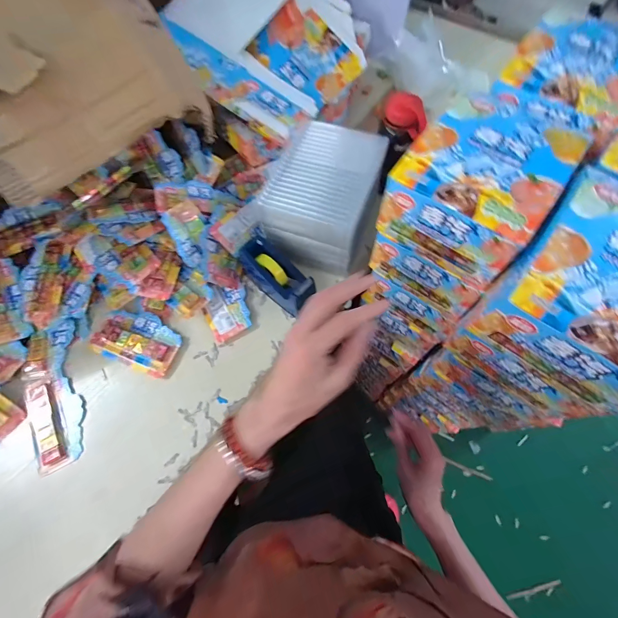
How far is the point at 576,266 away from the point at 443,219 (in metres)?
0.12

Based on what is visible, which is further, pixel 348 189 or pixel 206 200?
pixel 206 200

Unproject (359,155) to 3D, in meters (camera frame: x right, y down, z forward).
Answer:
(0.080, -0.245, 0.493)

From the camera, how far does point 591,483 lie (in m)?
0.99

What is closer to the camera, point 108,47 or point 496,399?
point 108,47

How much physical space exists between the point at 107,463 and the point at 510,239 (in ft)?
1.96

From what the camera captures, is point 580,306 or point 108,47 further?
point 108,47

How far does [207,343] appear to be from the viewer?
1.696 feet

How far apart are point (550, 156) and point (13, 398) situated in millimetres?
797

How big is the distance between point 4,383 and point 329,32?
0.85 metres

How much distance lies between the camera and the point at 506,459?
1069mm

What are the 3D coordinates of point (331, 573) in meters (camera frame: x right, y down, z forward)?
(0.018, 0.209, 0.250)

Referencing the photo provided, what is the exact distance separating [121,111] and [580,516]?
154.1cm

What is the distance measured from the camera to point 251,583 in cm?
24.1

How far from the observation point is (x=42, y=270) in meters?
0.52

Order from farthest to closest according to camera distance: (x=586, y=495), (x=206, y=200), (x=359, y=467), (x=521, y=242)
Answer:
(x=586, y=495)
(x=359, y=467)
(x=206, y=200)
(x=521, y=242)

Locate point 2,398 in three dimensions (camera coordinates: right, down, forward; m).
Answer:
(-0.472, 0.137, 0.483)

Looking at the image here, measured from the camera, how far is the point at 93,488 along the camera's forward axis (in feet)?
1.49

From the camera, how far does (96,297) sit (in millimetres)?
550

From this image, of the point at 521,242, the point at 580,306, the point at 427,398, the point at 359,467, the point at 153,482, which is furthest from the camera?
the point at 427,398

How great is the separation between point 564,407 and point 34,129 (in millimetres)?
673

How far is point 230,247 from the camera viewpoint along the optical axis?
0.52 metres

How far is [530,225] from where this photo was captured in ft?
0.99
